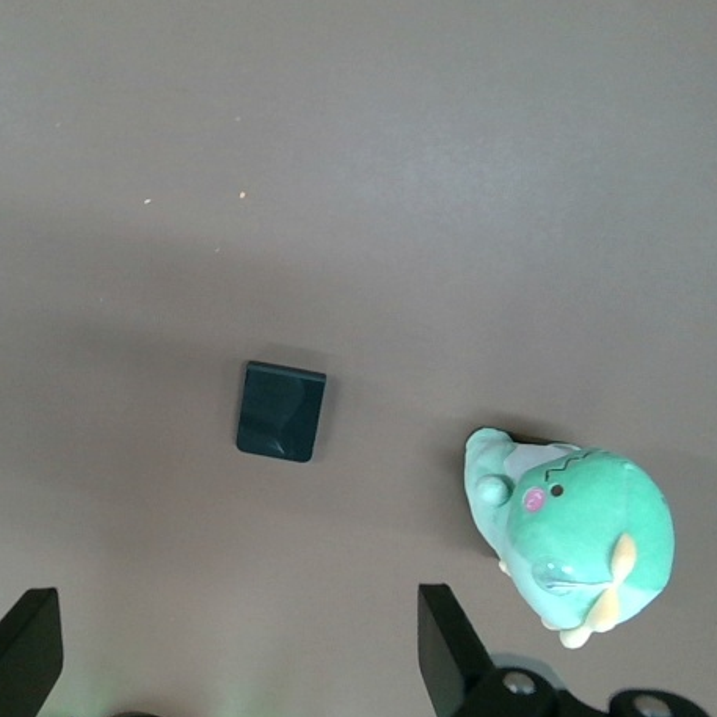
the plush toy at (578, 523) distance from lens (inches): 14.9
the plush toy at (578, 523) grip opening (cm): 11.1
